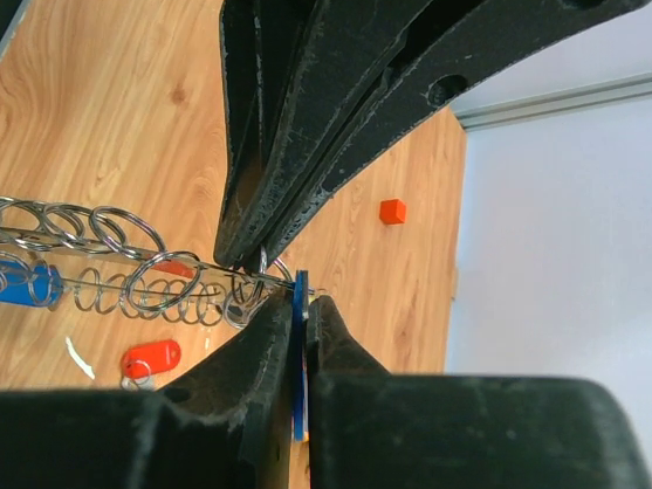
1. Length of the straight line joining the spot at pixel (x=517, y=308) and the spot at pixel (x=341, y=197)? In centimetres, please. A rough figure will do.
38
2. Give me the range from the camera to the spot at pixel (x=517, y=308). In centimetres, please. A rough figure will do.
78
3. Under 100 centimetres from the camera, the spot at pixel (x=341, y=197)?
yes
